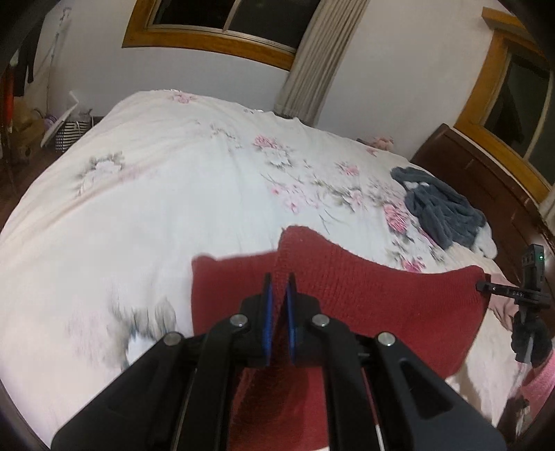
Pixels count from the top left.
> Tell me the distance between the camera and the bed seen at x=173, y=194. A rough figure will do. Answer in a sentence.
It's about 43 centimetres away.
> Tell me the distance between the camera and the point at x=273, y=126. A rough figure will do. Answer in a sentence.
It's about 96 centimetres away.
> Tell me the distance between the camera and the point at x=191, y=227. A rough figure will do. Answer in a sentence.
It's about 39 centimetres away.
> Tell me the distance between the camera and the point at x=437, y=114. A rough figure will do. Answer in a sentence.
It's about 128 centimetres away.
> Tell me the distance between the camera and the point at x=274, y=157. A rough figure will do. Answer in a sentence.
It's about 74 centimetres away.
